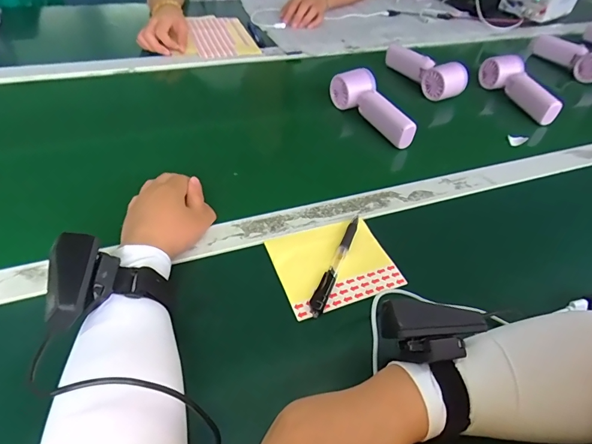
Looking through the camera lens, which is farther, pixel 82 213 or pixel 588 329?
pixel 82 213

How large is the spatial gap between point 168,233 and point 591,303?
413 mm

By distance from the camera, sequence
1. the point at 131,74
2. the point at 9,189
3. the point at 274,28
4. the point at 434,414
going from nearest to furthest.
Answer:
the point at 434,414
the point at 9,189
the point at 131,74
the point at 274,28

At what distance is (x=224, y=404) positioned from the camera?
33.2cm

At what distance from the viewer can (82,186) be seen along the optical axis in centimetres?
56.2

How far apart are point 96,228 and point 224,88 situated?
39.0 centimetres

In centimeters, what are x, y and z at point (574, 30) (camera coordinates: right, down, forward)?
(67.7, -46.4, 93.1)

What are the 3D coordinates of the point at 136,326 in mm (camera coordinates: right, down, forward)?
(-116, 76, 280)

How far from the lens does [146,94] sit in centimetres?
73.2

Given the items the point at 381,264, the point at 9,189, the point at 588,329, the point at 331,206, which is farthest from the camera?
the point at 9,189

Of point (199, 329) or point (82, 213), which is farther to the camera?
point (82, 213)

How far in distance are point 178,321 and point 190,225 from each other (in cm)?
9.2

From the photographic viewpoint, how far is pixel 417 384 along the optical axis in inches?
10.18

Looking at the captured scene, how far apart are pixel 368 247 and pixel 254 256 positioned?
0.124 metres

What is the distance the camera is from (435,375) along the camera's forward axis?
261mm

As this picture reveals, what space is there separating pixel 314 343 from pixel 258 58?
0.595m

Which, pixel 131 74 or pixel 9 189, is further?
pixel 131 74

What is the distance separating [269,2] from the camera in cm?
100.4

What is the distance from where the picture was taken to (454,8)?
3.284 ft

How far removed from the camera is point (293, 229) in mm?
429

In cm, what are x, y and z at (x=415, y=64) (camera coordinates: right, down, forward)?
(21.5, -28.4, 69.0)

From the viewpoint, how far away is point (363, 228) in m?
0.433

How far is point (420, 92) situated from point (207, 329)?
1.829 feet
